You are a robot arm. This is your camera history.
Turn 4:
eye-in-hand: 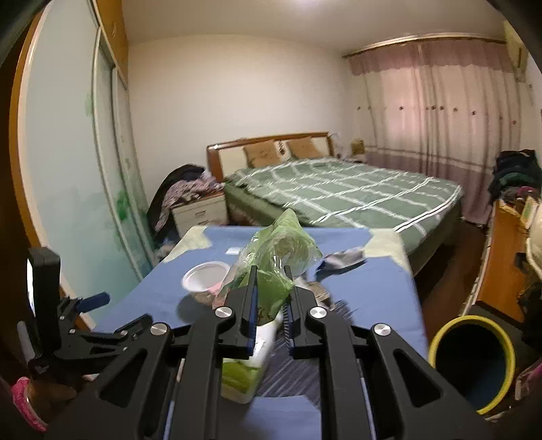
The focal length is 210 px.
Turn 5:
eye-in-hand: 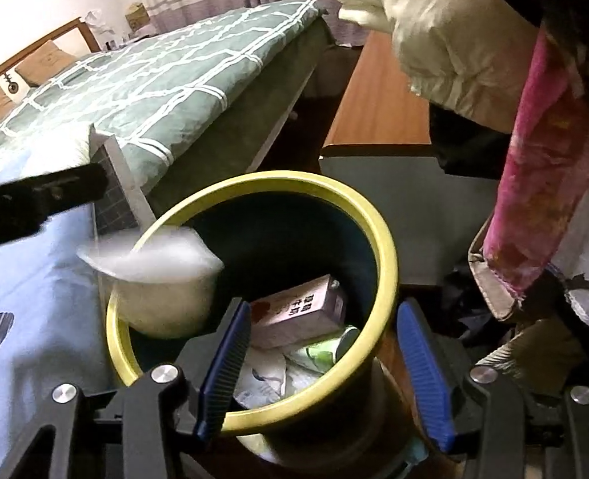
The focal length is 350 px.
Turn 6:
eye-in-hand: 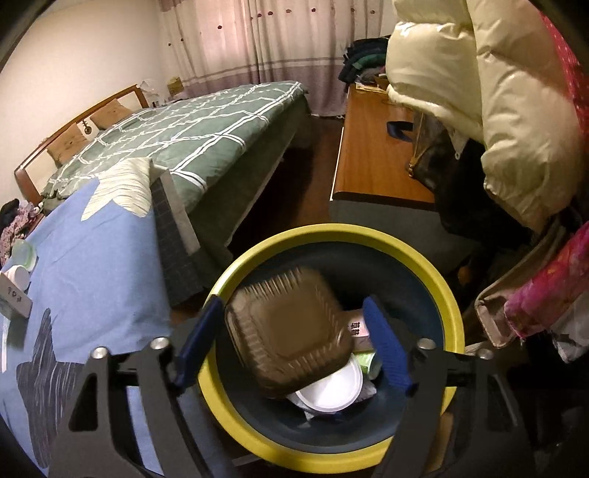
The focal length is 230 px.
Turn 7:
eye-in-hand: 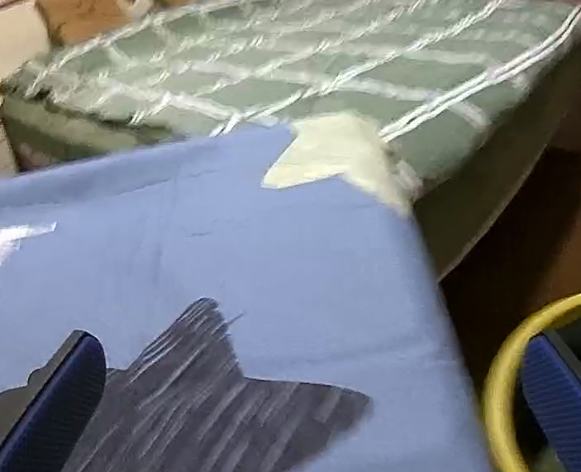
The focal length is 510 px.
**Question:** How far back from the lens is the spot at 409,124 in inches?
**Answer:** 38.4 in.

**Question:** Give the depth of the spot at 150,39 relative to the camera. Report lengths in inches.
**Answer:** 85.0 in.

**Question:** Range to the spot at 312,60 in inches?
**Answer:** 59.1 in.

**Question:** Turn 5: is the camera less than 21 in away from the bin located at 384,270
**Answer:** Yes.

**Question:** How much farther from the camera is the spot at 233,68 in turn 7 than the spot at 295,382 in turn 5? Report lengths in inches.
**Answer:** 48.6 in.

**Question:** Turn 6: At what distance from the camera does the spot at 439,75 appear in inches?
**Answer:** 5.3 in.

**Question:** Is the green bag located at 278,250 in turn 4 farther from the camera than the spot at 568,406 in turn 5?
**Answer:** Yes.

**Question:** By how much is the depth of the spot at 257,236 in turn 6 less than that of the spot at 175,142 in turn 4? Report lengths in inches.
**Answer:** 34.1 in.

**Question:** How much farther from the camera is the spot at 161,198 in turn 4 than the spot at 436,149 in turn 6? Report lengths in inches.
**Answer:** 65.1 in.

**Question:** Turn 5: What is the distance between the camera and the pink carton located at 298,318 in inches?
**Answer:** 13.8 in.

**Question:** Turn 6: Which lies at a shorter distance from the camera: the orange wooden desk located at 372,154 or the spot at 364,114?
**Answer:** The orange wooden desk located at 372,154.

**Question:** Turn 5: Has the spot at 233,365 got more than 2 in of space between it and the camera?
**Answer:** Yes.

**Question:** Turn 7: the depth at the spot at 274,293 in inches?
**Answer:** 14.0 in.

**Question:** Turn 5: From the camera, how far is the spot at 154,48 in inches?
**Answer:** 70.7 in.

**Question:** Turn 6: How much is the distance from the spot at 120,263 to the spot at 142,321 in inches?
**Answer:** 2.9 in.

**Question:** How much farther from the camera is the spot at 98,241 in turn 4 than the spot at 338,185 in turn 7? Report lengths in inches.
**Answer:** 7.6 in.

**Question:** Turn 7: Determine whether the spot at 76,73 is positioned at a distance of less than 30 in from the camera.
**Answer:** No.

